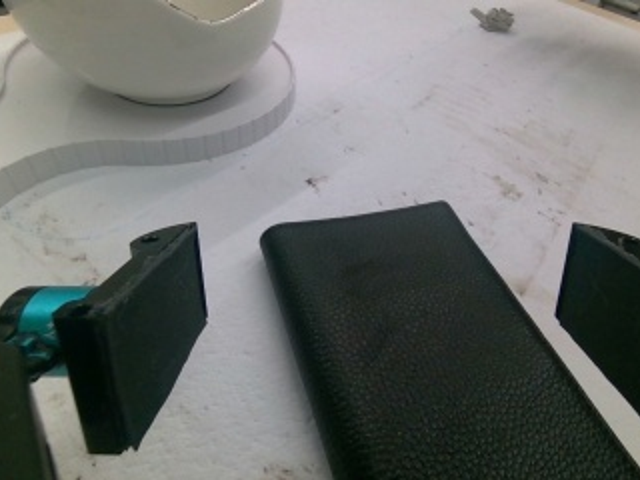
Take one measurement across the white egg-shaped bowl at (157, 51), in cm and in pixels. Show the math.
Actual size ≈ 10.5 cm
Edge pixels: (45, 52), (263, 52)
Size in pixels = 263 - 45 = 218 px
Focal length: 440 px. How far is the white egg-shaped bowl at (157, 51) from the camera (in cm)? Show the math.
Distance from the camera = focal length × actual size / size in pixels = 440 × 10.5 / 218 = 21.2 cm
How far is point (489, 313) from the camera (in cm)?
17.2
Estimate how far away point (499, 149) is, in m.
0.289
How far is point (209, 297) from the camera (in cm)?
18.1
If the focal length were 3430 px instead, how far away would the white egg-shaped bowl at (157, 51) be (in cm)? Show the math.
Distance from the camera = focal length × actual size / size in pixels = 3430 × 10.5 / 218 = 165.2 cm
